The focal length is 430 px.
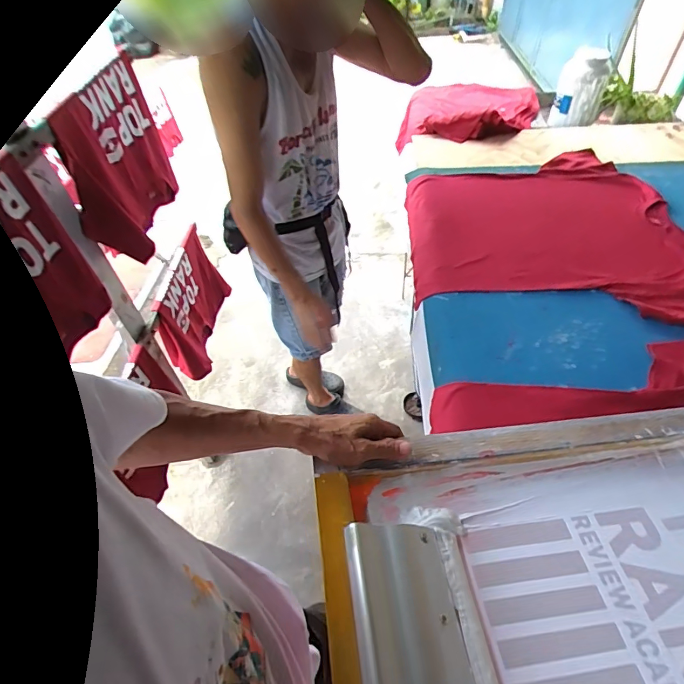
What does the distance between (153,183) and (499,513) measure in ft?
3.744

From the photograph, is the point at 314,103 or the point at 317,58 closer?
the point at 317,58

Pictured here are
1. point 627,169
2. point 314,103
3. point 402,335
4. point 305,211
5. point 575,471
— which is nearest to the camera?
point 575,471

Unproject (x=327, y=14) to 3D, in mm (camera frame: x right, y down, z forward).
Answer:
(-26, -571, 745)

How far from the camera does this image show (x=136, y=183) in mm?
1072

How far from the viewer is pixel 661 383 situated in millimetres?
743

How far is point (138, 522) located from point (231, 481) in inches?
56.74

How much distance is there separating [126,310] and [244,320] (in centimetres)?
111.6

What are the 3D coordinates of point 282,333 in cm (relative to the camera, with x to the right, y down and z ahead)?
(-18.8, -2.8, 134.7)

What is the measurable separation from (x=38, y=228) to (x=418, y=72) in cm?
98.8

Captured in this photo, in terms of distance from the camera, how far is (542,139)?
1443mm

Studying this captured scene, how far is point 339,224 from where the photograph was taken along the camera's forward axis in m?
1.127

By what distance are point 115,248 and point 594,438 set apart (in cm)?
101.6

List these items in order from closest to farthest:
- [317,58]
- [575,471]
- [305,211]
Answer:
1. [575,471]
2. [317,58]
3. [305,211]

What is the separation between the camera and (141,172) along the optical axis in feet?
3.579

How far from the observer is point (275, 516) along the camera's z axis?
1525 mm

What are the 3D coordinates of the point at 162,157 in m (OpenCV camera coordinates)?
(-0.484, -0.496, 1.151)

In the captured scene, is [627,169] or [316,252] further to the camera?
[627,169]

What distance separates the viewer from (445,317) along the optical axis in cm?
89.6

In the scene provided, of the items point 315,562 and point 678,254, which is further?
point 315,562

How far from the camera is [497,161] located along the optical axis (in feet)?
4.458

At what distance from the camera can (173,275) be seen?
50.55 inches

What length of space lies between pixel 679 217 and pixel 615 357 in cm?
58.8
